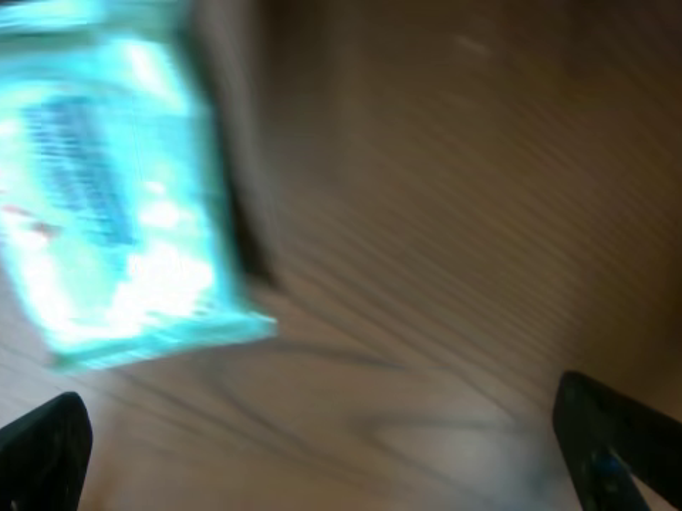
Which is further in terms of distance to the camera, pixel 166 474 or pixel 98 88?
pixel 166 474

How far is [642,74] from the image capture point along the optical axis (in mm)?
172

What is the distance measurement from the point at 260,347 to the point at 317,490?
0.408 feet

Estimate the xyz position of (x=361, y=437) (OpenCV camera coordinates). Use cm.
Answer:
(1.1, 10.3, 26.1)

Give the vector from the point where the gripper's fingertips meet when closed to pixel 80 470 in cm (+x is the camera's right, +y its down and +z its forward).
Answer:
(-4.7, 1.0, -0.4)

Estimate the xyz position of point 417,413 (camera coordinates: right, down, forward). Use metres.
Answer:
(0.041, 0.087, 0.256)

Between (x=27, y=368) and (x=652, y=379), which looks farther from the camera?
(x=652, y=379)

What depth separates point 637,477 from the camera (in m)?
0.072

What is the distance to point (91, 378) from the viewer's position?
209 millimetres

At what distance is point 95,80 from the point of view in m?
0.143

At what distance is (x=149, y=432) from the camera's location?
0.234 meters

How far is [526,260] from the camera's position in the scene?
0.210m

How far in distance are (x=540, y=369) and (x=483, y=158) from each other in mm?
131

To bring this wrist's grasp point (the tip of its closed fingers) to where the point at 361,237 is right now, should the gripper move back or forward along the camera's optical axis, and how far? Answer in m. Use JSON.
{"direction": "forward", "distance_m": 0.096}

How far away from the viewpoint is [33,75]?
0.139 meters

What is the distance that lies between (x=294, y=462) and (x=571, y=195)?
0.200 metres

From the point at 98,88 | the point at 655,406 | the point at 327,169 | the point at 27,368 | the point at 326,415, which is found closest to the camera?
the point at 98,88

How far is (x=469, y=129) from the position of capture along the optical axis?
0.567 ft

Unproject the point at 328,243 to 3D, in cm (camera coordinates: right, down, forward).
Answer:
(-0.5, -0.5, 19.0)

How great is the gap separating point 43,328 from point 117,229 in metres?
0.063

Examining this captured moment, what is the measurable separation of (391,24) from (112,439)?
0.768 feet

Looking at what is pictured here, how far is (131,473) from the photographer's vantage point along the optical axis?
0.820ft

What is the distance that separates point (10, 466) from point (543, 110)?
186 millimetres

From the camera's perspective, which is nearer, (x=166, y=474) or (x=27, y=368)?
(x=27, y=368)

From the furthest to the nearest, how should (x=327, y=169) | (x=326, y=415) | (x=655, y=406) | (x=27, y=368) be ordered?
1. (x=655, y=406)
2. (x=326, y=415)
3. (x=27, y=368)
4. (x=327, y=169)

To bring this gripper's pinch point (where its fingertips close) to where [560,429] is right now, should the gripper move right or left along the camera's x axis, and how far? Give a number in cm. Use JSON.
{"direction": "right", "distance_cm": 5.0}

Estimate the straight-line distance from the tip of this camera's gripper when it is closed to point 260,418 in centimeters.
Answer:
15.8
